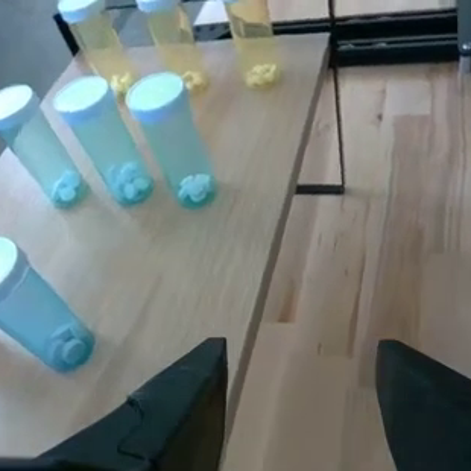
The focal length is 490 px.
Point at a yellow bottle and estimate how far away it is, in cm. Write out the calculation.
Location: (169, 25)
Opposite edges: (159, 49), (192, 34)
Span in the image = √((192 - 159)² + (49 - 34)²) = 36 px
Physical span ≈ 2.2 cm
Distance from the camera = focal length × physical span / span in the image = 490 × 2.2 / 36 = 29.9 cm
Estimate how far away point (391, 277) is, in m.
0.374
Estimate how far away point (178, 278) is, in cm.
22.4
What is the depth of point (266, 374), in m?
0.347
